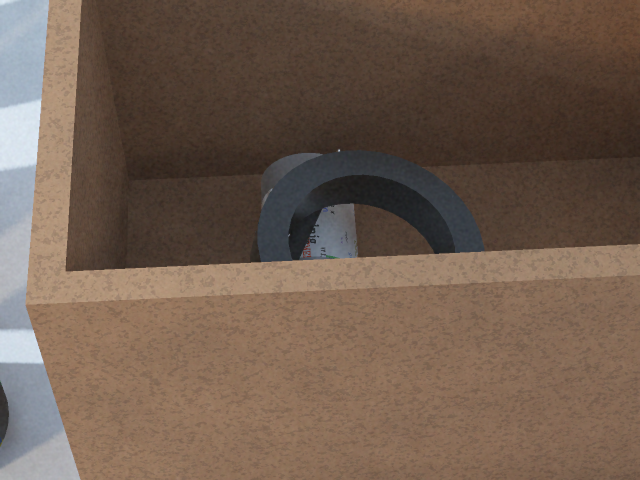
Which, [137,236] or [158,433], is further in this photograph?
[137,236]

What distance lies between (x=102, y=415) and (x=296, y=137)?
21.2 centimetres

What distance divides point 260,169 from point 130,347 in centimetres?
23.3

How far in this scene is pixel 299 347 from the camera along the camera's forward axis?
1.803ft

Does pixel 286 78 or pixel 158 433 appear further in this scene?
pixel 286 78

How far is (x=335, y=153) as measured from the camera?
66.5 cm

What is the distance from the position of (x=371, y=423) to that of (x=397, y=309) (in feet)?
0.285

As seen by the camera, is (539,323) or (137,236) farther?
(137,236)

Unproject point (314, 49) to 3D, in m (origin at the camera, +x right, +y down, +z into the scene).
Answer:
(-0.003, -0.091, 0.687)

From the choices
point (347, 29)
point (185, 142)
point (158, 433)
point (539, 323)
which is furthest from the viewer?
point (185, 142)

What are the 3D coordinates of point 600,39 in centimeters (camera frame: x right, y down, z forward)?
(13.4, -9.6, 69.2)

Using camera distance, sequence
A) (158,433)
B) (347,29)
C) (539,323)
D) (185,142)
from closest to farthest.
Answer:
1. (539,323)
2. (158,433)
3. (347,29)
4. (185,142)

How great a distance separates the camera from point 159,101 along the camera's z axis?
711mm

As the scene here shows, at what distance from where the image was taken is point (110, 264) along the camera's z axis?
0.662m

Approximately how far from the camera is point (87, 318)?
1.724 feet

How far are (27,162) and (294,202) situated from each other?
193 millimetres

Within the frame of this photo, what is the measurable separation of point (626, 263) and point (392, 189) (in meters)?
0.167

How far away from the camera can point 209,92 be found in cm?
70.8

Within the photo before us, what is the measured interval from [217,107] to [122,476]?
0.194 m

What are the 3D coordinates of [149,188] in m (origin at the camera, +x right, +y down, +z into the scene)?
(-0.089, -0.027, 0.757)

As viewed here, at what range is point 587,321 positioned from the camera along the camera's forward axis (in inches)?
21.48

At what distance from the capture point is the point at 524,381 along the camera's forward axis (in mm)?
580

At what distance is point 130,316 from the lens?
1.725 feet
